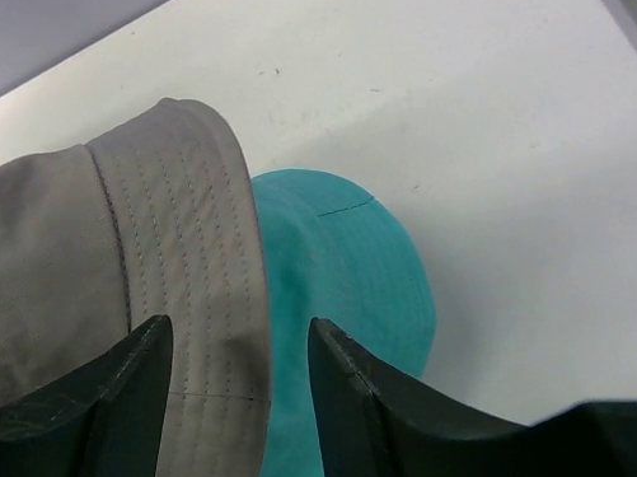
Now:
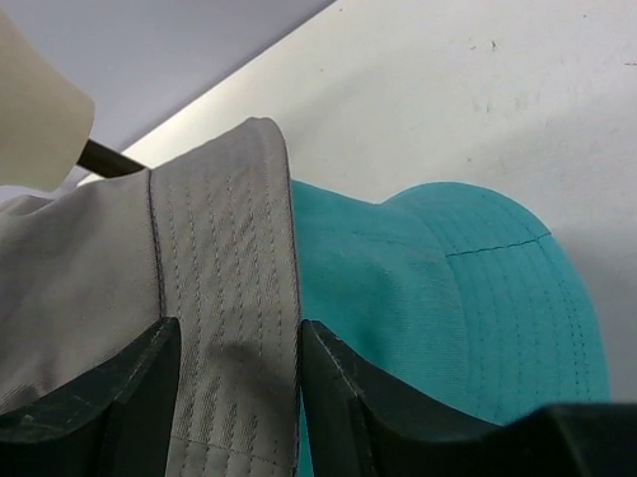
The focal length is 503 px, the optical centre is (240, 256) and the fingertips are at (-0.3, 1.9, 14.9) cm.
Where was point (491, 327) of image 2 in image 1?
[362, 271]
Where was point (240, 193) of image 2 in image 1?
[196, 165]
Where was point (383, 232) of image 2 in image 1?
[275, 198]
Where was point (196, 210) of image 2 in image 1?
[151, 180]
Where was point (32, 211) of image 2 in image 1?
out of view
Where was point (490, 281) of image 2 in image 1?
[351, 235]
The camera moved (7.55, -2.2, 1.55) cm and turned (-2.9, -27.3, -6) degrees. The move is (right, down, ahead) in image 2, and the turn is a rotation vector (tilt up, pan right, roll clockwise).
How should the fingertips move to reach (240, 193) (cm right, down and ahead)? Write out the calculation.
In image 1: (196, 165)
Lens distortion: small
Without the rotation = (196, 165) rotated by (2.9, 27.3, 6) degrees = (460, 138)
Parallax in x = 460 - 240 = 220 px
Pixels from centre = 460 - 240 = 220 px
Depth = (focal length * move right - pixels from centre * move ahead) / parallax = (503 * 7.55 - 220 * 1.55) / 220 = (3797.65 - 341) / 220 = 3456.65 / 220 = 15.7 cm
Right of the camera = (x - centre x) * depth / focal length = (240 - 240) * 15.7 / 503 = 0.0 cm
Down from the camera = (y - centre y) * depth / focal length = (193 - 256) * 15.7 / 503 = -2.0 cm
Offset = (right, down, depth) - fingertips = (0.0, -2.0, 15.7) - (-0.3, 1.9, 14.9) = (0.3, -3.9, 0.8) cm
Between the fingers? no
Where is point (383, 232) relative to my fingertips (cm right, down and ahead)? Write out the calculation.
In image 1: (275, 198)
Lens distortion: small
Without the rotation = (275, 198) rotated by (2.9, 27.3, 6) degrees = (556, 178)
Parallax in x = 556 - 383 = 173 px
Pixels from centre = 556 - 240 = 316 px
Depth = (focal length * move right - pixels from centre * move ahead) / parallax = (503 * 7.55 - 316 * 1.55) / 173 = (3797.65 - 489.8) / 173 = 3307.85 / 173 = 19.1 cm
Right of the camera = (x - centre x) * depth / focal length = (383 - 240) * 19.1 / 503 = 5.4 cm
Down from the camera = (y - centre y) * depth / focal length = (232 - 256) * 19.1 / 503 = -0.9 cm
Offset = (right, down, depth) - fingertips = (5.4, -0.9, 19.1) - (-0.3, 1.9, 14.9) = (5.7, -2.8, 4.2) cm
Between the fingers? no
